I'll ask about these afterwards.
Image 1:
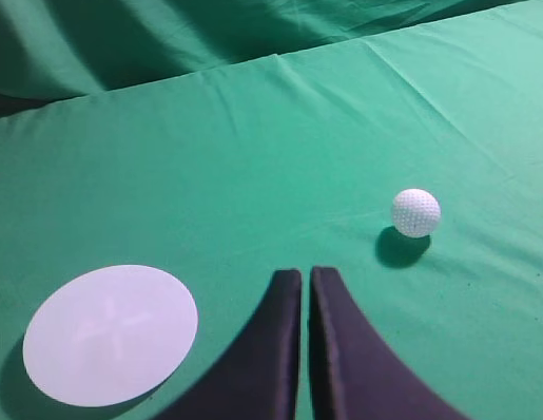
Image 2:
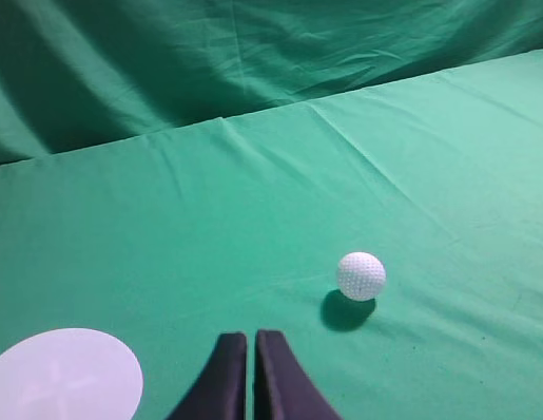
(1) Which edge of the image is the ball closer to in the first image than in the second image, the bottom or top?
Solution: top
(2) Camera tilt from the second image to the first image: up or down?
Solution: down
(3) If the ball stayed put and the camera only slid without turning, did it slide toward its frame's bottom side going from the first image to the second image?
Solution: no
